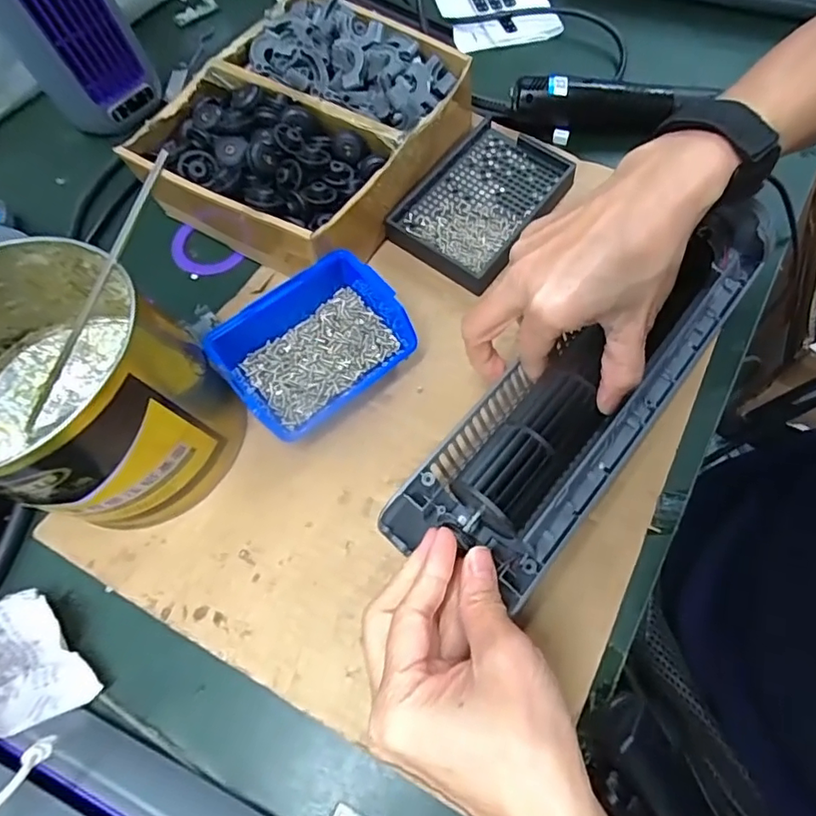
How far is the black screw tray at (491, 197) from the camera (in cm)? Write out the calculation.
Edge pixels: (534, 139), (427, 264)
Real span ≈ 13.2 cm
Span in the image = √((534 − 427)² + (264 − 139)²) = 165 px
Focal length ≈ 550 px
Depth = focal length × real span ÷ span in the image = 550 × 13.2 ÷ 165 = 44.0 cm
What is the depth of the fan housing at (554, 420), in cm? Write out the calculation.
Edge pixels: (753, 202), (494, 564)
Real span ≈ 27.1 cm
Span in the image = √((753 − 494)² + (564 − 202)²) = 445 px
Depth = focal length × real span ÷ span in the image = 550 × 27.1 ÷ 445 = 33.5 cm
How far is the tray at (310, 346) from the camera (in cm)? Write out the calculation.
Edge pixels: (240, 399), (390, 286)
Real span ≈ 12.3 cm
Span in the image = √((390 − 240)² + (399 − 286)²) = 188 px
Depth = focal length × real span ÷ span in the image = 550 × 12.3 ÷ 188 = 36.0 cm
